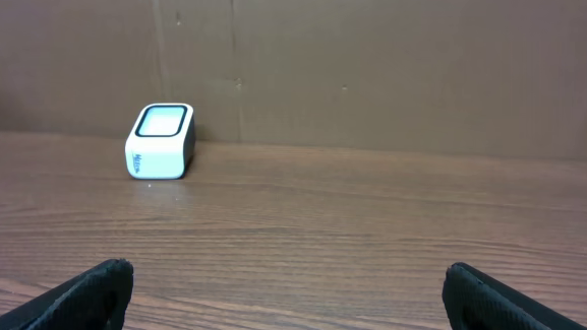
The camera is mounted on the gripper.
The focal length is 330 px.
**Which of the spot at column 333, row 90 and the spot at column 246, row 204 is the camera farther from? Tell me briefly.**
the spot at column 333, row 90

**What's nearer the camera in this picture, the spot at column 78, row 73 or the spot at column 128, row 233? Tell me briefly.**
That's the spot at column 128, row 233.

**Range to the spot at column 552, row 242? Report lengths in cm. Tell me briefly.**
About 38.2 cm from the camera.

**Estimate the distance that separates the spot at column 128, row 233 and the spot at column 246, row 204. Report lengths in cm. Tell me briefly.**
approx 14.9 cm

